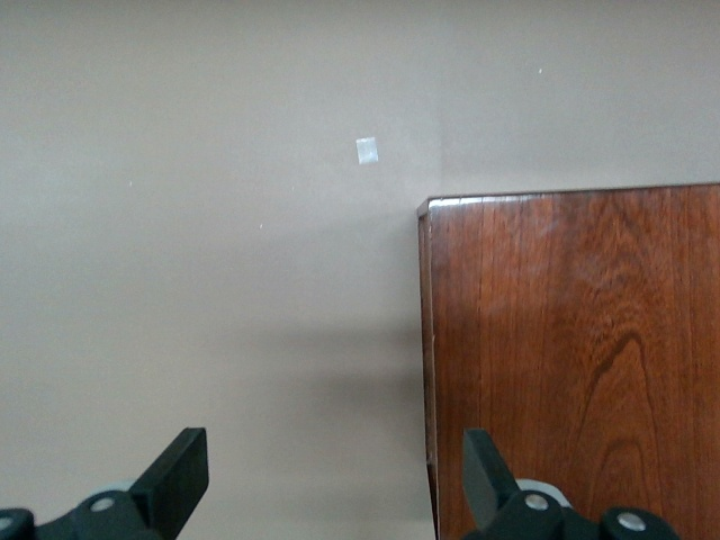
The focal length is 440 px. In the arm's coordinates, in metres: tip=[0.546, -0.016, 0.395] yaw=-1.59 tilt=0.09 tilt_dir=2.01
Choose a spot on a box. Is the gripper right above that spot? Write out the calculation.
Box: pixel (574, 360)
Where the gripper would land: (381, 283)
Gap right in the picture ≈ 0.165 m
Gap up in the picture ≈ -0.033 m
Picture right, in the arm's axes = (cos(yaw), sin(yaw)) = (cos(-1.59), sin(-1.59)) = (-0.019, -1.000)
Picture up, in the arm's axes = (-sin(yaw), cos(yaw)) = (1.000, -0.019)
Move = gap right · picture right + gap up · picture up = 0.165 · (-0.019, -1.000) + (-0.033) · (1.000, -0.019) = (-0.036, -0.164) m
Goal = tip + move = (0.546, -0.016) + (-0.036, -0.164) = (0.510, -0.180) m
Length of the move = √((-0.036)² + (-0.164)²) = 0.168 m
Lined up (within 0.02 m)? 0.168 ≥ 0.02, so no
